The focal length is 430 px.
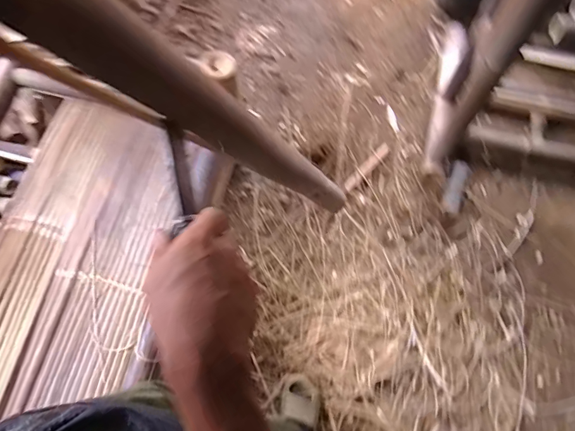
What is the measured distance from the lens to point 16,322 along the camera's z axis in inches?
42.10

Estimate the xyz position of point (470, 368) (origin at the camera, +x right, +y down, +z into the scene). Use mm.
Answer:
(573, 477, 1289)

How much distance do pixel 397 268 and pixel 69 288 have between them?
0.935 meters

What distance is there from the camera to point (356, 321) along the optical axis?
1.283m

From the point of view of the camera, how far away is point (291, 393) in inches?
48.53

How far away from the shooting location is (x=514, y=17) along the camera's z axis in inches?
34.76

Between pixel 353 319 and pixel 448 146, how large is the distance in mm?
623

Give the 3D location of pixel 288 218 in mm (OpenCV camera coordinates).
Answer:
(4, 10, 1443)

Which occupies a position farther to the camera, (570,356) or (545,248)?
(545,248)

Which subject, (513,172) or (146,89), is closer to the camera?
(146,89)

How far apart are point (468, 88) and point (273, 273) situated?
78.5 cm

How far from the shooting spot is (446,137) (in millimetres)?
1304

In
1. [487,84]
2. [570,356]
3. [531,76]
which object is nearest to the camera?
[487,84]

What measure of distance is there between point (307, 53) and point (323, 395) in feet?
4.071

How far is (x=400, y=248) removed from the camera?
140.2 cm

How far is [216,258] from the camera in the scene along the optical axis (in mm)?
322

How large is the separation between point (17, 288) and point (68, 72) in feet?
3.207

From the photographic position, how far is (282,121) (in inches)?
61.07

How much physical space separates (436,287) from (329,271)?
35.4 cm

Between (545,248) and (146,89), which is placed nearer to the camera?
(146,89)

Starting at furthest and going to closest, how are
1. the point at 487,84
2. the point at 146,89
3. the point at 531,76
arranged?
the point at 531,76 → the point at 487,84 → the point at 146,89

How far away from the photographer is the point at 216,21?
5.521 ft

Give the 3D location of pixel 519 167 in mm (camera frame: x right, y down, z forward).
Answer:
(814, -170, 1440)
